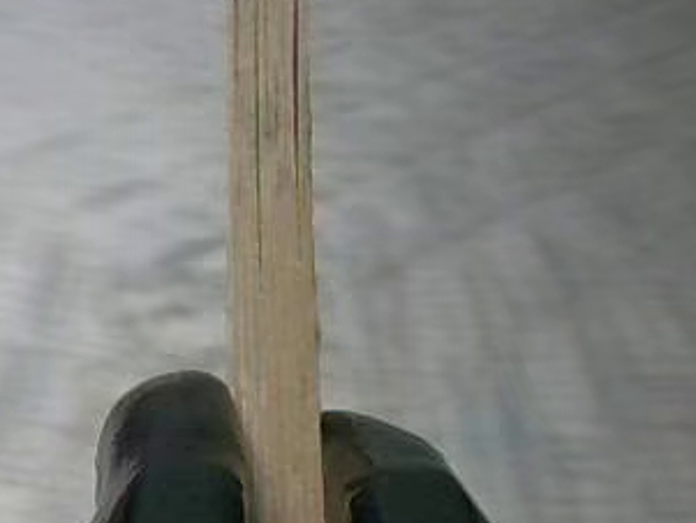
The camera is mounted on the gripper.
point [391, 459] depth value: 7.4 centimeters.
point [290, 218] observed depth: 9.1 centimeters.
estimated depth of point [600, 230]: 71.6 centimeters.
depth to point [648, 336]: 61.6 centimeters.
point [475, 79]/point [532, 19] closer to camera: Point [475, 79].
point [572, 399] depth estimate: 55.4 centimeters.
point [391, 459] / point [290, 218] distance: 2.8 centimeters.
est. distance point [648, 336] to point [475, 79]: 36.9 centimeters.
